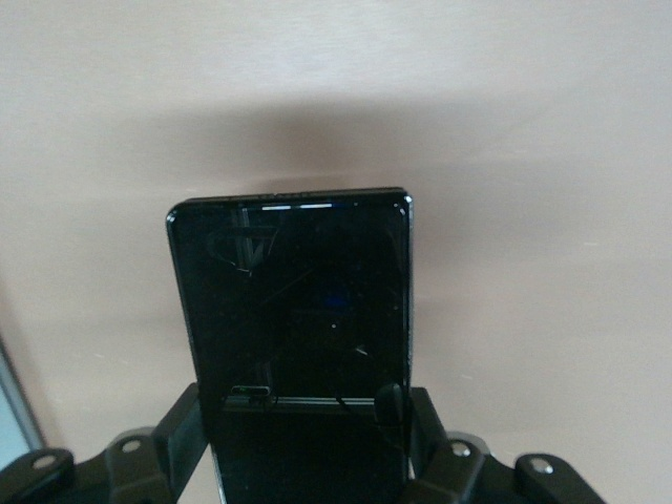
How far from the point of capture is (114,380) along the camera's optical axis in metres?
0.227

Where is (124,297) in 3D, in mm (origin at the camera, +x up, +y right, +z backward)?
(-23, -110, -208)

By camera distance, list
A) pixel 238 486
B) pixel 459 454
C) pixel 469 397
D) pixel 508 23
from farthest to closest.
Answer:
pixel 469 397, pixel 508 23, pixel 238 486, pixel 459 454

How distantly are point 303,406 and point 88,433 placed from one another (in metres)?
0.188

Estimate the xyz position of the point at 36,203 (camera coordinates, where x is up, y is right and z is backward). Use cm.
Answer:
(2.4, -14.3, -19.1)

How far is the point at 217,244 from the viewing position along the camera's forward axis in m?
0.116

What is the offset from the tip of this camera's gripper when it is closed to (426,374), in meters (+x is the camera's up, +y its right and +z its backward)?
(-0.007, 0.059, -0.060)

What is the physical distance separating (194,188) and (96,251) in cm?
6.2

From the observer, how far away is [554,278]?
0.663 ft

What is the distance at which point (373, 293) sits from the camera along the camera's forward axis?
117 millimetres

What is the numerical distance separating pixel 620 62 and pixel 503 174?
0.062 meters

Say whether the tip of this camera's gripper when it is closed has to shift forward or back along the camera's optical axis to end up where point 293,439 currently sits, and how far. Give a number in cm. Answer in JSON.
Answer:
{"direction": "back", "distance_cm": 3.1}

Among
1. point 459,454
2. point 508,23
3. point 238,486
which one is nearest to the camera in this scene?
point 459,454

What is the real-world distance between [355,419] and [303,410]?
0.66 inches

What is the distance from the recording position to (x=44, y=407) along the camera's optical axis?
235mm

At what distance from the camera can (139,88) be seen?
172 millimetres

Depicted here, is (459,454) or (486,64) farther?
(486,64)

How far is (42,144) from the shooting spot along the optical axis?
18.1cm

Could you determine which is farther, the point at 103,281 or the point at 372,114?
the point at 103,281

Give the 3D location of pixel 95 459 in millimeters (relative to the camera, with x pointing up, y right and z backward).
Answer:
(-58, -68, -112)

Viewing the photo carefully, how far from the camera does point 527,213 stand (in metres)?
0.190

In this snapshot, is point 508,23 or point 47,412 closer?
point 508,23

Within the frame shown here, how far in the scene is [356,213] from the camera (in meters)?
0.111

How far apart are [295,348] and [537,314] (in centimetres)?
14.4

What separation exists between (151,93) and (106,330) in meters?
0.125

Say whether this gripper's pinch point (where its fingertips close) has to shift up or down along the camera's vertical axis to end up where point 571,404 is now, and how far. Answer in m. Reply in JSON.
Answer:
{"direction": "down", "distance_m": 0.027}

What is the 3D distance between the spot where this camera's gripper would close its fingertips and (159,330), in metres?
0.100
